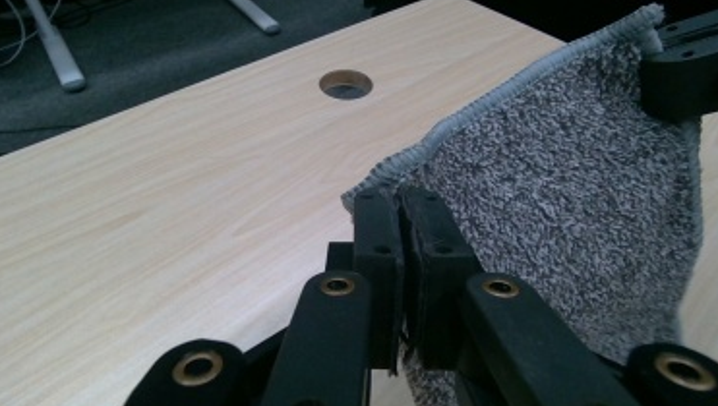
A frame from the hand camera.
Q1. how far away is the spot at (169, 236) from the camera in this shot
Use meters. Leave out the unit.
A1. 0.268

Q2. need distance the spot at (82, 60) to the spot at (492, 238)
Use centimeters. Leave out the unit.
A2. 182.6

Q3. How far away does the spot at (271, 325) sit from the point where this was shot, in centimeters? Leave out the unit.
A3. 23.2

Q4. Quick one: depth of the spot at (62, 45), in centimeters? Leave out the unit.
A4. 149.7

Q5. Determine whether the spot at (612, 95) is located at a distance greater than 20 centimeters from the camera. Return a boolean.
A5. False

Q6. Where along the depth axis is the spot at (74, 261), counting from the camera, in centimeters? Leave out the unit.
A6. 25.3

